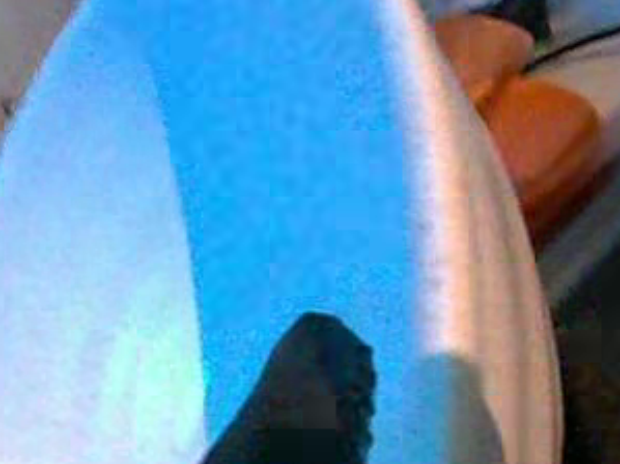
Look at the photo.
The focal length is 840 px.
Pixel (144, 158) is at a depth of 19.4 centimeters.
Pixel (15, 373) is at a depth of 19.9 centimeters.
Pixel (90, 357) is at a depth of 20.3 centimeters.
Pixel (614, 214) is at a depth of 33.6 centimeters.
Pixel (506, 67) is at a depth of 37.3 centimeters.
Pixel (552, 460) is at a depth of 7.4 centimeters.
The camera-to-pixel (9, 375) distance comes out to 19.9 centimeters.
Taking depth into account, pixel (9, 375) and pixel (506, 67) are 25.9 centimeters apart.
